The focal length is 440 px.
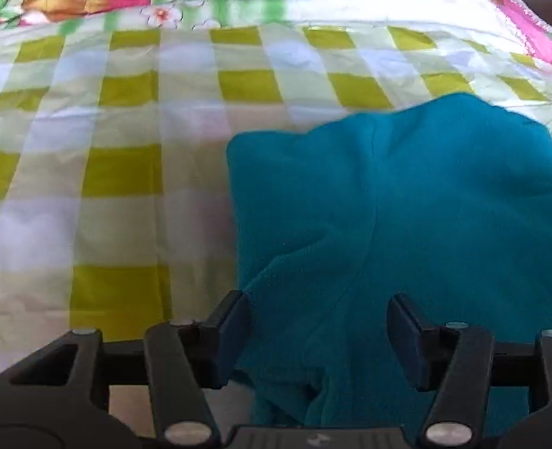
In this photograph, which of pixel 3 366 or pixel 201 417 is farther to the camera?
pixel 3 366

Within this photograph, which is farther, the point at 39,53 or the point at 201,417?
the point at 39,53

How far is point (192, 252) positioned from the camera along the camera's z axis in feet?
0.825

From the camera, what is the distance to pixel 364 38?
49.4 centimetres

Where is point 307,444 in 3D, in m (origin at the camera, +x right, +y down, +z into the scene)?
(0.004, 0.032, 0.059)

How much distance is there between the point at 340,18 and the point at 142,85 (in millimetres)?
289

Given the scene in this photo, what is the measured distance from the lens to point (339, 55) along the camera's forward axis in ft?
1.512

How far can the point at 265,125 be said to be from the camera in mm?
352

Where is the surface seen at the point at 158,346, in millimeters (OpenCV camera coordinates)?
(-26, 26, 91)

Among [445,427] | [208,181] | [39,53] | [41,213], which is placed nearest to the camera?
[445,427]

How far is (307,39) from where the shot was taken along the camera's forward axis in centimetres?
47.5

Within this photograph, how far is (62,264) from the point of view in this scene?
0.229 m

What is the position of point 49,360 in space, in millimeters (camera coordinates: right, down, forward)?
(-49, 29, 83)

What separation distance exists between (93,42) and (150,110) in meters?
0.159

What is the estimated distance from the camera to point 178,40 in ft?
1.445

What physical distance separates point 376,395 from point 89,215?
0.194 meters

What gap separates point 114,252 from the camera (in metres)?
0.242

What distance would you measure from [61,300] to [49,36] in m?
0.364

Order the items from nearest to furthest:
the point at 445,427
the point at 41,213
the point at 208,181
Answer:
the point at 445,427 → the point at 41,213 → the point at 208,181

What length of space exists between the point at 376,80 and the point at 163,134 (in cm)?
23.7

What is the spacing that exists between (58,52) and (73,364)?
43.2cm

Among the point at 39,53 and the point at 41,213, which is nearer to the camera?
the point at 41,213

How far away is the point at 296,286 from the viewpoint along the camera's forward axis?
19.6 cm
